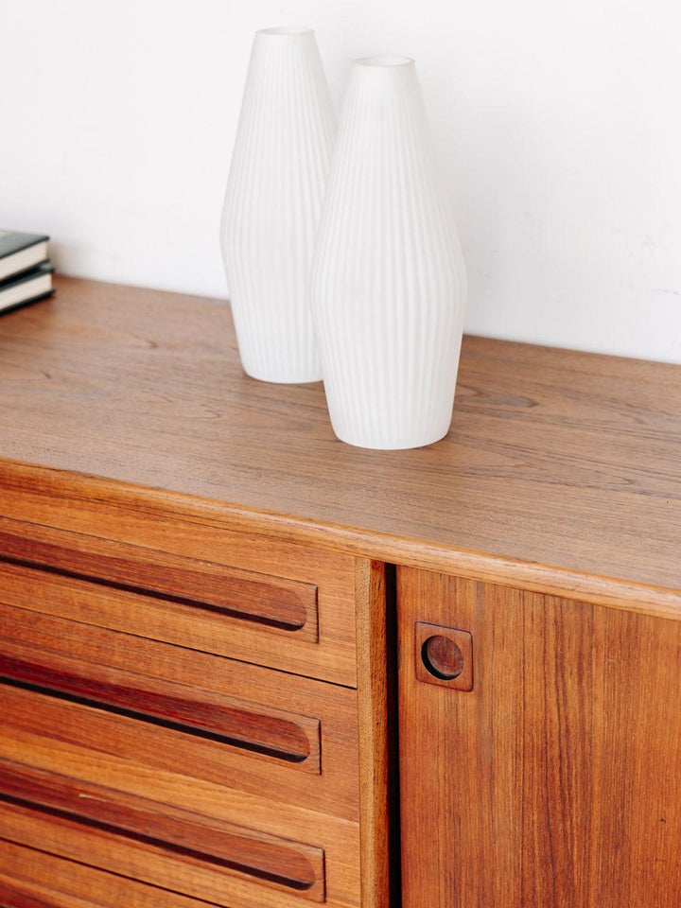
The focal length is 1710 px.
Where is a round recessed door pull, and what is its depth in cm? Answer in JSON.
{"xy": [444, 655], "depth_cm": 135.6}
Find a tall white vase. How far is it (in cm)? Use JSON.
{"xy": [387, 270], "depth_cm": 140.1}
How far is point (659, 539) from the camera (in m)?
1.295
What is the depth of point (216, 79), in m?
1.770
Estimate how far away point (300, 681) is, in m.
1.398
